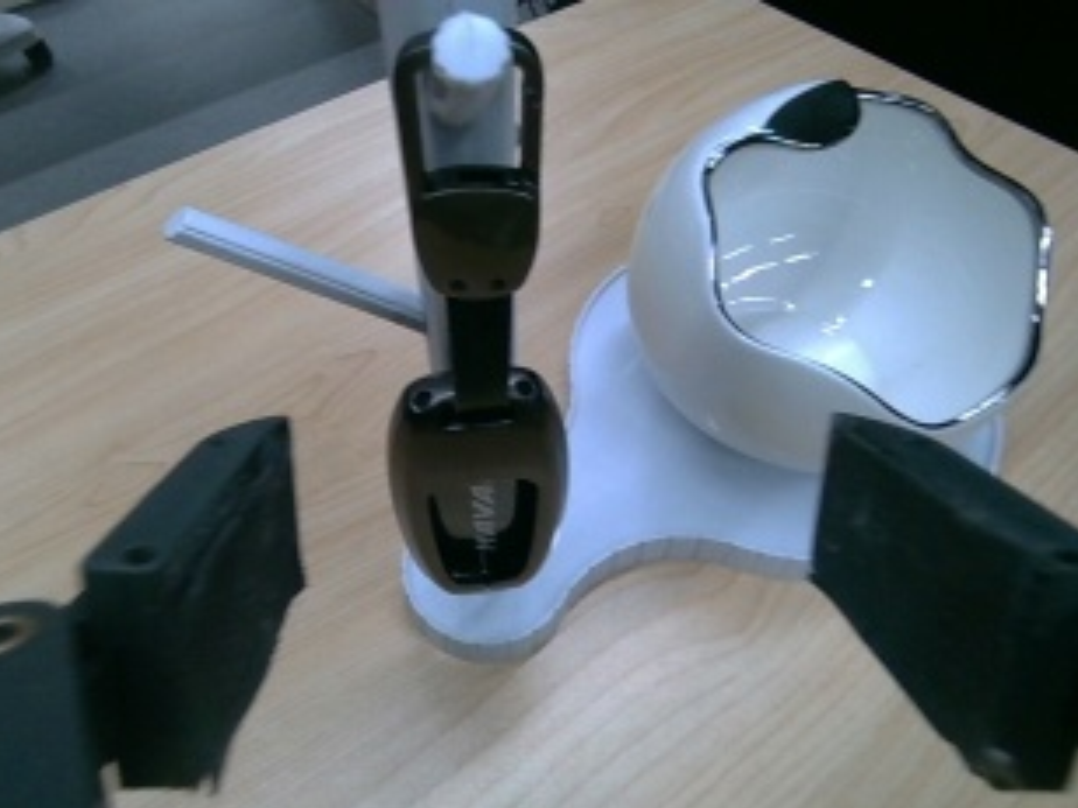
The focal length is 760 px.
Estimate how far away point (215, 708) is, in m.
0.073
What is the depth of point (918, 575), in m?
0.079
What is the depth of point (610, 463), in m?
0.282
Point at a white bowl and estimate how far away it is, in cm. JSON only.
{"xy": [838, 253], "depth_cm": 29.6}
